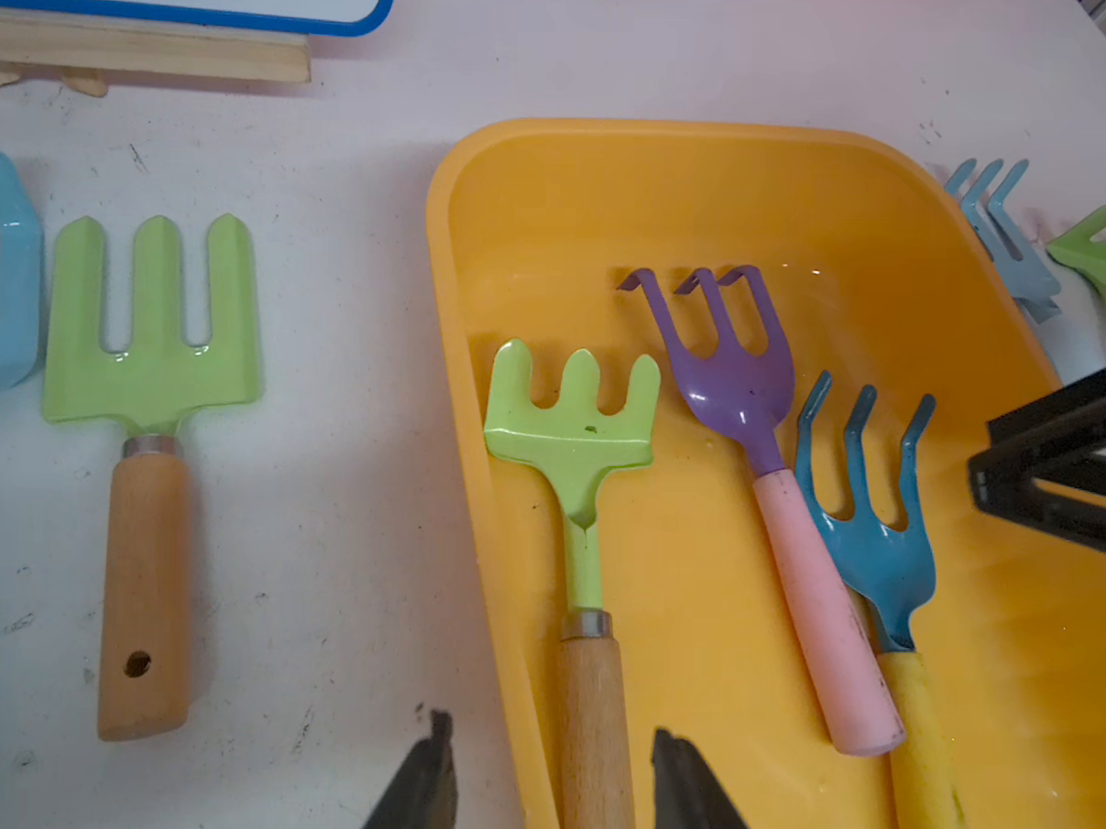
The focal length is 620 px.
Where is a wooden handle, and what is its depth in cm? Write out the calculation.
Location: (146, 616)
Edges: (142, 736), (156, 453)
Span in the image = sqrt((156 - 142)^2 + (736 - 453)^2) = 283 px
True span: about 8.1 cm
Depth = focal length * true span / span in the image = 620 * 8.1 / 283 = 17.7 cm
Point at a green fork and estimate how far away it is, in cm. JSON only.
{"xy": [567, 441], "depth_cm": 25.2}
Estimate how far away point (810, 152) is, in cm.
28.4
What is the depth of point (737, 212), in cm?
30.3
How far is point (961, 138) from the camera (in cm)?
44.7
